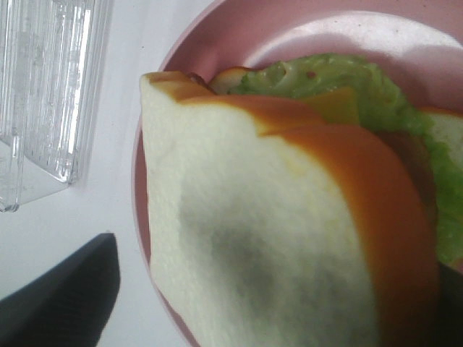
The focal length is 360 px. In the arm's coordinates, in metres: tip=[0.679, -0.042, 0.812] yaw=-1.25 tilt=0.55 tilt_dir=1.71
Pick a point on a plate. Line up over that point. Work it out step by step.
Plate: pixel (412, 37)
Where the gripper would land: (301, 192)
Offset right in the picture ≈ 0.039 m
Offset up in the picture ≈ 0.071 m
Picture right, in the arm's axes = (cos(yaw), sin(yaw)) = (cos(-1.25), sin(-1.25)) = (0.315, -0.949)
Picture up, in the arm's axes = (-sin(yaw), cos(yaw)) = (0.949, 0.315)
Move = offset right × picture right + offset up × picture up = 0.039 × (0.315, -0.949) + 0.071 × (0.949, 0.315) = (0.080, -0.015) m
New position = tip + move = (0.679, -0.042) + (0.080, -0.015) = (0.759, -0.057) m
Distance to move = √(0.080² + (-0.015)²) = 0.081 m
Lined up already (within 0.02 m)? 0.081 ≥ 0.02, so no
